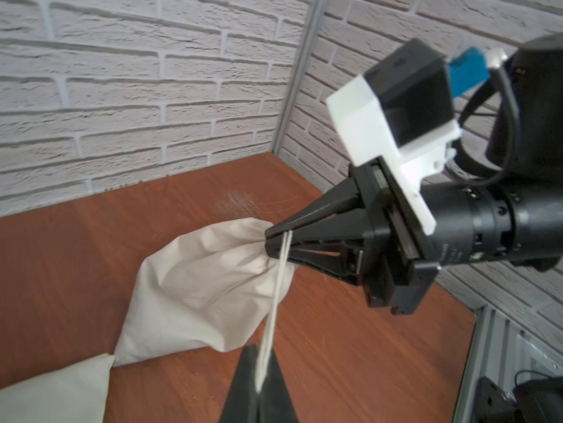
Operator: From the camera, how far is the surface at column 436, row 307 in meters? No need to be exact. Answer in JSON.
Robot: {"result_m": 0.57}
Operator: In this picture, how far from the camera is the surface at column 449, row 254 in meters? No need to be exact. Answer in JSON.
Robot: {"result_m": 0.16}
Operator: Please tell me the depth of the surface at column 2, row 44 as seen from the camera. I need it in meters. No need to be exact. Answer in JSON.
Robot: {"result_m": 0.29}
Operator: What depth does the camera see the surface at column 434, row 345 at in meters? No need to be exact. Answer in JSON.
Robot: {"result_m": 0.49}
